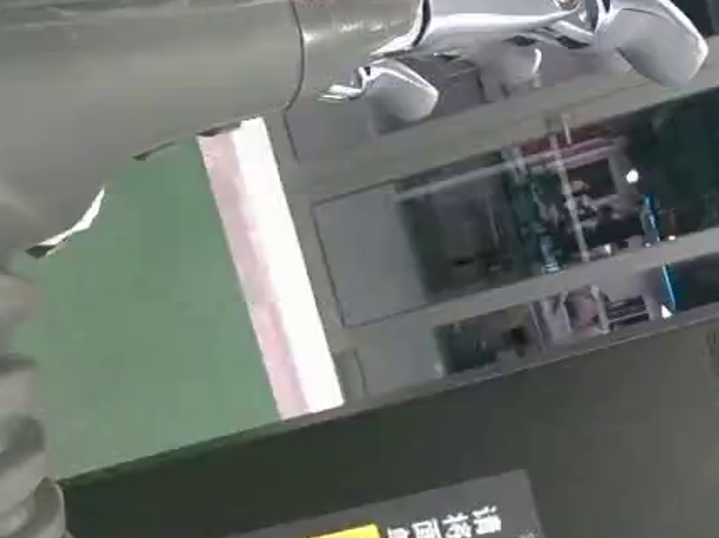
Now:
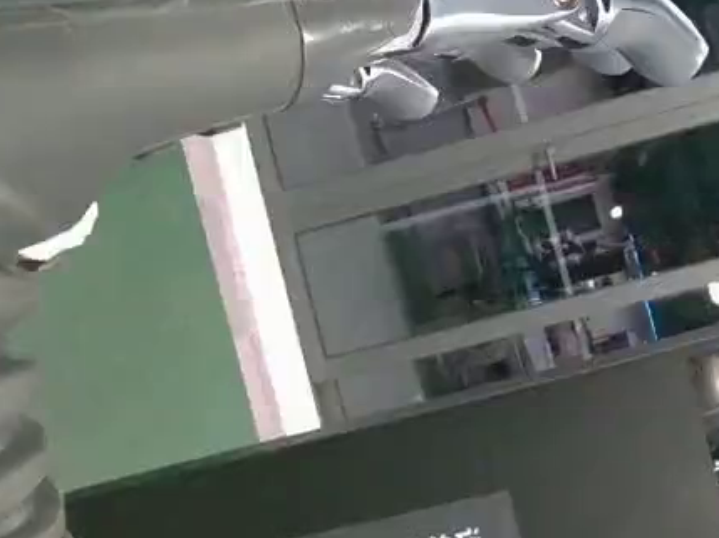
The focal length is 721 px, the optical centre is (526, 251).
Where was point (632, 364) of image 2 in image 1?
[649, 338]
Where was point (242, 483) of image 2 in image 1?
[258, 463]
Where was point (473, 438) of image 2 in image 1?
[488, 416]
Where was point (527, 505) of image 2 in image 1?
[544, 482]
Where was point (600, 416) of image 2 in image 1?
[617, 393]
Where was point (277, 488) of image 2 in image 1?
[293, 468]
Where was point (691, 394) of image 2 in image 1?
[707, 361]
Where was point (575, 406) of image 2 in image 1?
[591, 383]
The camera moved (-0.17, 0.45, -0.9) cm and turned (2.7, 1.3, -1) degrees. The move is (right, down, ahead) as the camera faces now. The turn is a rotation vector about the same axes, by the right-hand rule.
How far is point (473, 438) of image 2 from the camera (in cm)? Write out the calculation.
Same point in image 1: (488, 416)
Lens distortion: small
With the camera's turn undone = (488, 416) rotated by (-2.7, -1.3, 1) degrees = (468, 452)
Parallax in y = 452 - 438 = 14 px
Pixels from centre = 452 - 251 = 201 px
Depth = (focal length * move down - pixels from centre * move ahead) / parallax = (721 * 0.45 - 201 * (-0.9)) / 14 = (324.45 - (-180.9)) / 14 = 505.35 / 14 = 36.1 cm
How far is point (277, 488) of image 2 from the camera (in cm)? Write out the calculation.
Same point in image 1: (293, 468)
Lens distortion: small
With the camera's turn undone = (293, 468) rotated by (-2.7, -1.3, 1) degrees = (267, 503)
Parallax in y = 503 - 488 = 15 px
Pixels from centre = 503 - 251 = 252 px
Depth = (focal length * move down - pixels from centre * move ahead) / parallax = (721 * 0.45 - 252 * (-0.9)) / 15 = (324.45 - (-226.8)) / 15 = 551.25 / 15 = 36.8 cm
